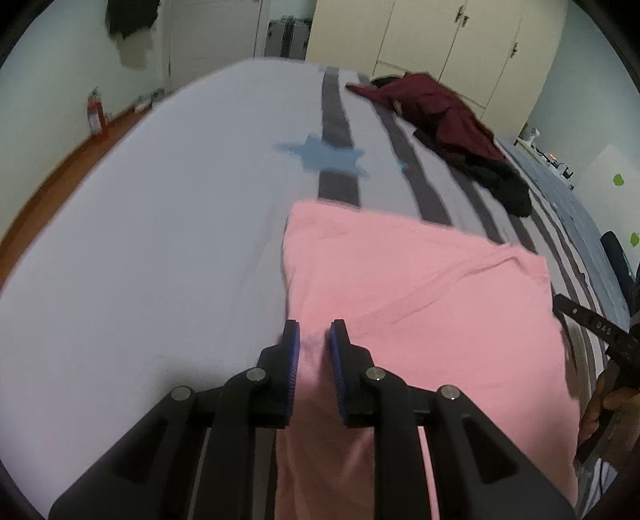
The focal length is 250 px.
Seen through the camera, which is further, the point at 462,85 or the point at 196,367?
the point at 462,85

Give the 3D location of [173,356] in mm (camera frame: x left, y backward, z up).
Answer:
(80, -117, -53)

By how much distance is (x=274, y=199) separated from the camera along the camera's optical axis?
0.667ft

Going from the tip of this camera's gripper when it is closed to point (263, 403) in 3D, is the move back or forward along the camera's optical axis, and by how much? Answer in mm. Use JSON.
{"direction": "back", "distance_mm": 62}

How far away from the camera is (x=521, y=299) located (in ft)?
0.561

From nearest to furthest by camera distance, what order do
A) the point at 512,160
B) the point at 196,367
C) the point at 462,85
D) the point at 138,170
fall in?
the point at 196,367
the point at 138,170
the point at 512,160
the point at 462,85

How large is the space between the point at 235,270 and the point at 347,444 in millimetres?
125

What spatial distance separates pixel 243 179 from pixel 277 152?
0.062 meters

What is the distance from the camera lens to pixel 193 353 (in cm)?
12.1

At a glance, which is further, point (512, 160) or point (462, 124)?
point (512, 160)

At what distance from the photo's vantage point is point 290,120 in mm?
309

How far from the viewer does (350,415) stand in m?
0.065

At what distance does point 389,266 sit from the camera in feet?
0.539

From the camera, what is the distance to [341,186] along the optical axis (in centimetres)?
23.0

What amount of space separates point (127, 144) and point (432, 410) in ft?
1.315

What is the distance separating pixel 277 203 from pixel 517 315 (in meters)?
0.235

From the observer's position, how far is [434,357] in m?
0.131

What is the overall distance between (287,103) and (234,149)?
0.185m

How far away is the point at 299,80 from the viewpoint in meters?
0.466

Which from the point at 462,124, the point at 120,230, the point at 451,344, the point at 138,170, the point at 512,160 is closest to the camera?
the point at 451,344

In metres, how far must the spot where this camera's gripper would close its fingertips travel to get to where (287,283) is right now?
0.036

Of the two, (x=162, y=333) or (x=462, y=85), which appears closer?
(x=162, y=333)

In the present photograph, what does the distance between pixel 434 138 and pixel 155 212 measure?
422mm

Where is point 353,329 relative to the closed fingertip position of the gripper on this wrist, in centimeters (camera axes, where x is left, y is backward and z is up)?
(-2.3, -0.4, -0.2)

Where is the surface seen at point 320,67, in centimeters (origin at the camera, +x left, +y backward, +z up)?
(-2.0, -60.0, 61.4)

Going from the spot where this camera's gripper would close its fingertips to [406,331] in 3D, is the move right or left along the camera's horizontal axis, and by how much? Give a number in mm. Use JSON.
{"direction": "right", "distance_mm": 56}

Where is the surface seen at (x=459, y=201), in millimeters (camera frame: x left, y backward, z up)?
(-184, -266, 77)
